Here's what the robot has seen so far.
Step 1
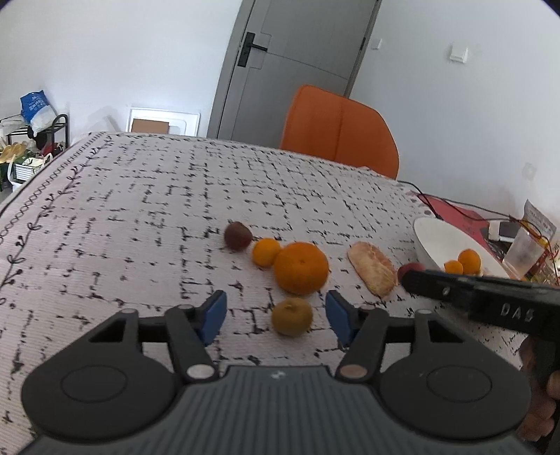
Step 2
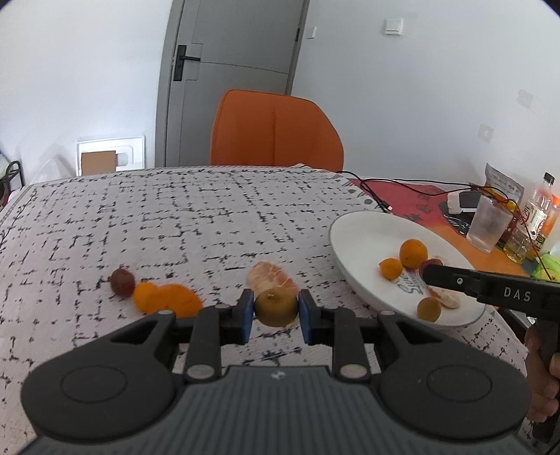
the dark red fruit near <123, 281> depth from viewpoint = 188 millimetres
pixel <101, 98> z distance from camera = 1127 millimetres
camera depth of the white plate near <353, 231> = 310 millimetres
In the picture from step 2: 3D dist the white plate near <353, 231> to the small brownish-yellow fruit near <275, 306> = 205 millimetres
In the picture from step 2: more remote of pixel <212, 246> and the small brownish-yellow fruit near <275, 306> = pixel <212, 246>
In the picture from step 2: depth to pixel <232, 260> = 265 millimetres
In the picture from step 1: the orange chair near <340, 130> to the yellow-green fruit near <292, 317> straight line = 785 millimetres
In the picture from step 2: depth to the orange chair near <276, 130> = 798 millimetres
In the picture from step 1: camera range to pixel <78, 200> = 209 millimetres
